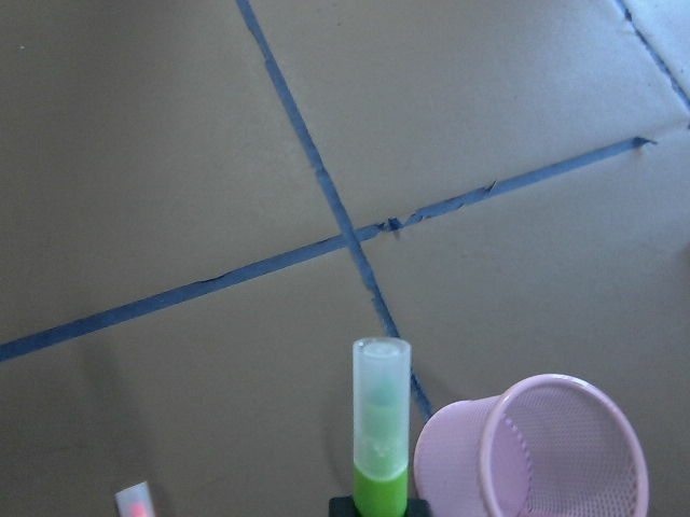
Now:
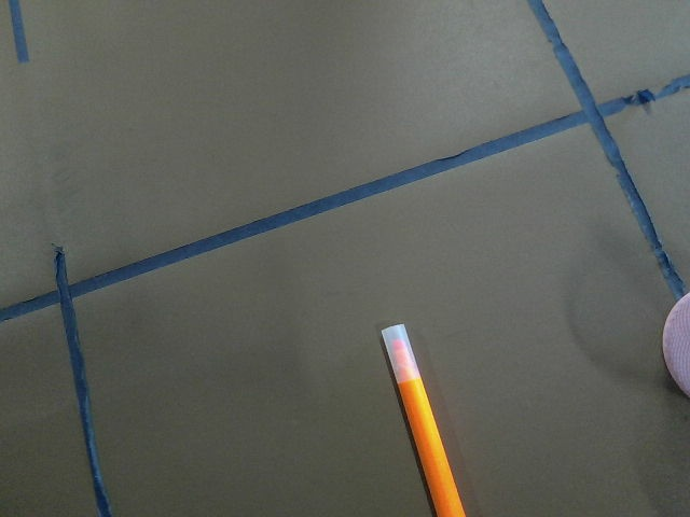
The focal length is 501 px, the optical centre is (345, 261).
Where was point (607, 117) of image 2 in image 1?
[363, 242]
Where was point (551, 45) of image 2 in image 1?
[313, 170]
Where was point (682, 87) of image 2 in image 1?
[425, 217]
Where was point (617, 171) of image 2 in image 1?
[372, 295]
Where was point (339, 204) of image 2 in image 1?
[78, 330]
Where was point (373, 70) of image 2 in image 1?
[129, 179]
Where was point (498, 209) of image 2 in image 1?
[260, 334]
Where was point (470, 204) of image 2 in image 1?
[231, 329]
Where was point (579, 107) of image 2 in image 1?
[338, 231]
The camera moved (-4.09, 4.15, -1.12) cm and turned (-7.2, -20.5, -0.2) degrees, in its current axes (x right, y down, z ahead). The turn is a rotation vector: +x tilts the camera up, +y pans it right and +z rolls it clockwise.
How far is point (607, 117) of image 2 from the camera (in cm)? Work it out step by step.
In image 1: (363, 242)
Lens distortion: small
Without the rotation = (363, 242) rotated by (7.2, 20.5, 0.2) degrees = (555, 174)
Shift in y = 174 - 117 = 57 px
Pixels from centre = 174 - 261 = -87 px
Depth = (focal length * move down - pixels from centre * move ahead) / shift = (501 * 4.15 - (-87) * (-1.12)) / 57 = (2079.15 - 97.44) / 57 = 1981.71 / 57 = 34.8 cm
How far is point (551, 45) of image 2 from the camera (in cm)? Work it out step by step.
In image 1: (313, 170)
Lens distortion: small
Without the rotation = (313, 170) rotated by (7.2, 20.5, 0.2) degrees = (499, 97)
Shift in x = 499 - 551 = -52 px
Pixels from centre = 499 - 345 = 154 px
Depth = (focal length * move right - pixels from centre * move ahead) / shift = (501 * (-4.09) - 154 * (-1.12)) / (-52) = (-2049.09 - (-172.48)) / (-52) = -1876.61 / (-52) = 36.1 cm
